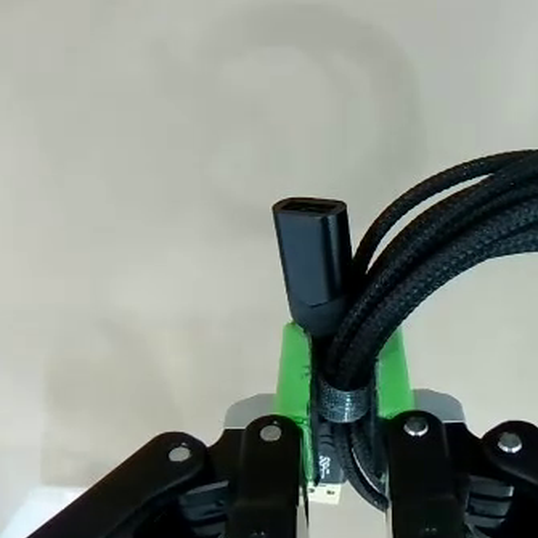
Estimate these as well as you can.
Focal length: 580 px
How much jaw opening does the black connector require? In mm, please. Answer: 15 mm
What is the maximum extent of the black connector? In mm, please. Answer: 33 mm
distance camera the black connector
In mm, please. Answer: 127 mm
